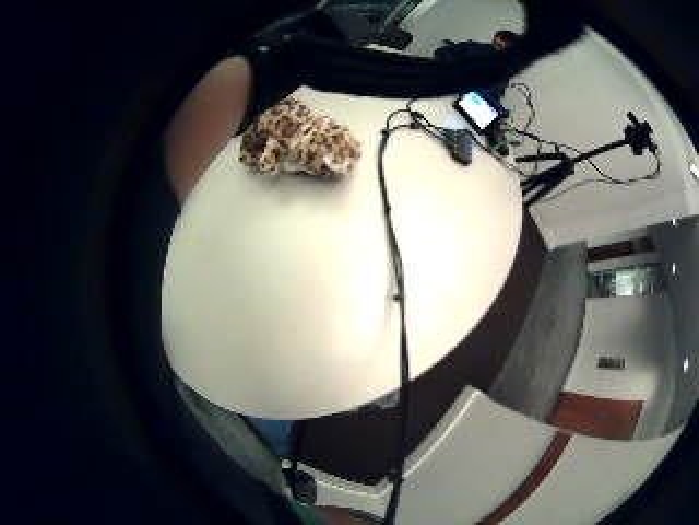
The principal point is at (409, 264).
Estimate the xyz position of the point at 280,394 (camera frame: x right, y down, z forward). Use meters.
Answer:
(-0.171, 0.172, 0.151)

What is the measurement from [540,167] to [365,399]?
247.2cm

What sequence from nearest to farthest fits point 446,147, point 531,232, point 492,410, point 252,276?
point 252,276 < point 446,147 < point 492,410 < point 531,232

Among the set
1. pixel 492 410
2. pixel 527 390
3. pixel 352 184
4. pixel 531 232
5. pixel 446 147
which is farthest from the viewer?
pixel 531 232

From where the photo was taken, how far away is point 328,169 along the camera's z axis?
0.187 meters

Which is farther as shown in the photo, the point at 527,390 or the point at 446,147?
the point at 527,390

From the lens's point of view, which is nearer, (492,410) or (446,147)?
(446,147)

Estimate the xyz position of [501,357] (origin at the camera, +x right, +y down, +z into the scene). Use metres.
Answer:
(1.051, 1.070, 1.706)

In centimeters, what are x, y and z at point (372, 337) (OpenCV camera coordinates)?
(-4.9, 9.5, 21.8)

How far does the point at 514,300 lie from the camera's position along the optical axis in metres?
1.894

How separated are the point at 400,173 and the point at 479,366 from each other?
6.289ft

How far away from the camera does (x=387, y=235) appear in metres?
0.245

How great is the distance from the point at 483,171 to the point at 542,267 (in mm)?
2711

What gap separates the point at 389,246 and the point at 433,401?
1697 mm

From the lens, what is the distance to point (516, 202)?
0.409 meters

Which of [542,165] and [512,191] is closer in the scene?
[512,191]

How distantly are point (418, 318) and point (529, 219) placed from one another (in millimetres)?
2883

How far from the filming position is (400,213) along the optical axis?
0.844ft

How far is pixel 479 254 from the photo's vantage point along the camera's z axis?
0.313m

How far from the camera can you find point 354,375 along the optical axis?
0.657 ft

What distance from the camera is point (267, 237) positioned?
0.176 meters

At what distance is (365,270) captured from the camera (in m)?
0.226

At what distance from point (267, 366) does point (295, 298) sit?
0.103 metres
